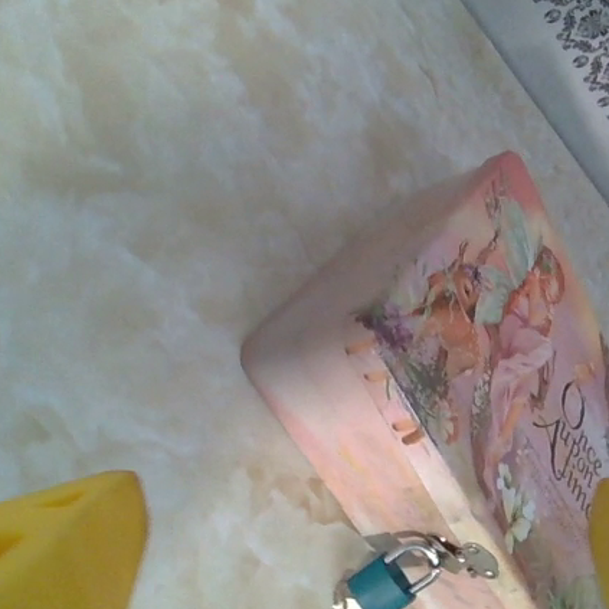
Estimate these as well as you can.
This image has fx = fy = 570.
1. Which direction, up or down in its own view, must the hand go to point right at the padlock located at <380, 588>?
down
2. Fingertips: closer than 8 centimetres to the pink box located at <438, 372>? Yes or no?
no
3. Find the depth of the padlock located at <380, 588>. No need to be exact. Spell it out.
twenty-six centimetres
